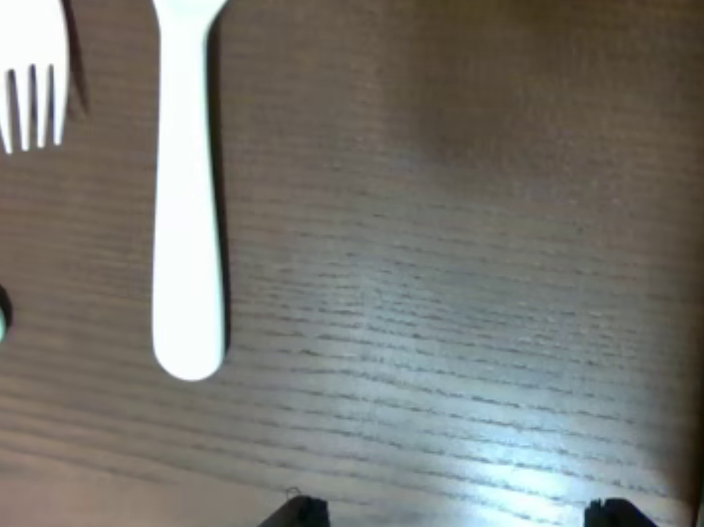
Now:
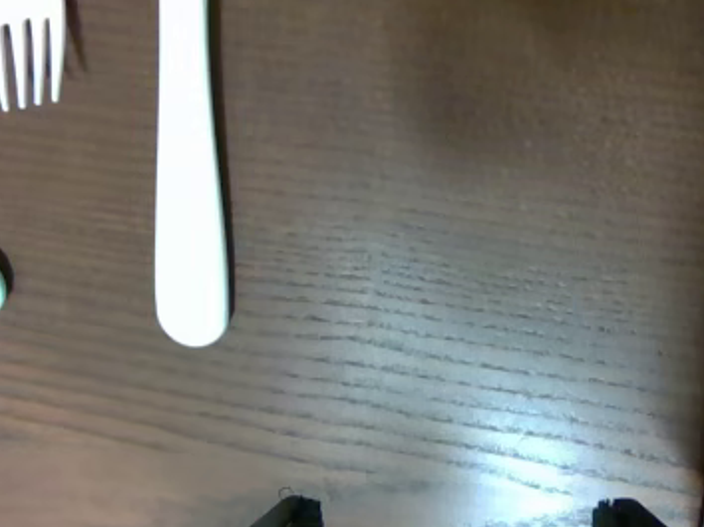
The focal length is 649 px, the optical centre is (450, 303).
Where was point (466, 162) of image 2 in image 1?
[457, 201]
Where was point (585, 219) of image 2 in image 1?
[573, 256]
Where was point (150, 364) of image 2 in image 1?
[145, 398]
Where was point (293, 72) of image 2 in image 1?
[289, 115]
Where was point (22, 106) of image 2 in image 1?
[25, 148]
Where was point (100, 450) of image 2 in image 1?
[95, 482]
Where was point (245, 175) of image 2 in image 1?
[242, 214]
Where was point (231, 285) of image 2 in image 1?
[227, 320]
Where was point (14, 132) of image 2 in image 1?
[16, 171]
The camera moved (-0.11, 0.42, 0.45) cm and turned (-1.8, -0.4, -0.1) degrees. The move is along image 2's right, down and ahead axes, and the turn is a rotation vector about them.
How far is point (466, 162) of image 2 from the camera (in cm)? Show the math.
In image 1: (457, 201)
Lens distortion: small
With the camera's turn undone = (457, 201) rotated by (1.8, 0.4, 0.1) degrees = (462, 180)
Parallax in y = 180 − 162 = 18 px
Pixels from centre = 180 − 303 = -123 px
Depth = (focal length × move down − pixels from centre × move ahead) / parallax = (649 × 0.42 − (-123) × 0.45) / 18 = (272.58 − (-55.35)) / 18 = 327.93 / 18 = 18.2 cm
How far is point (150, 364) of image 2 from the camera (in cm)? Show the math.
In image 1: (145, 398)
Lens distortion: small
With the camera's turn undone = (145, 398) rotated by (1.8, 0.4, 0.1) degrees = (152, 376)
Parallax in y = 376 − 364 = 12 px
Pixels from centre = 376 − 303 = 73 px
Depth = (focal length × move down − pixels from centre × move ahead) / parallax = (649 × 0.42 − 73 × 0.45) / 12 = (272.58 − 32.85) / 12 = 239.73 / 12 = 20.0 cm
